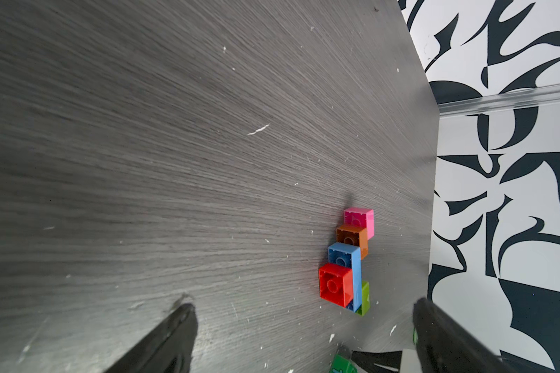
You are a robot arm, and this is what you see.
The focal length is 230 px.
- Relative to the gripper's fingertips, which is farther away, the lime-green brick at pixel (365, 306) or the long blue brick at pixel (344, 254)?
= lime-green brick
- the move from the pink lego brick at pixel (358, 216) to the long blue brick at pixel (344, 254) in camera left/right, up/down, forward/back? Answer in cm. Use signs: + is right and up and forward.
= [-2, -4, -2]
